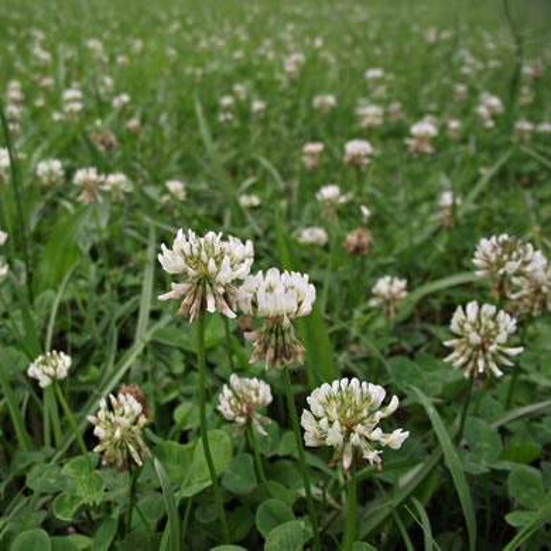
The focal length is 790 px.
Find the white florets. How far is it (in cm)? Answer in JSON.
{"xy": [349, 420], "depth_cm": 15.9}
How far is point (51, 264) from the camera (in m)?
0.291
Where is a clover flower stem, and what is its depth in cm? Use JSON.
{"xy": [202, 424], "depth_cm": 17.1}
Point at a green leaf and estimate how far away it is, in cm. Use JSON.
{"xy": [60, 250], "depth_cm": 29.0}
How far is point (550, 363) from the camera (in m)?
0.241
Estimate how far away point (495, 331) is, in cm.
19.2
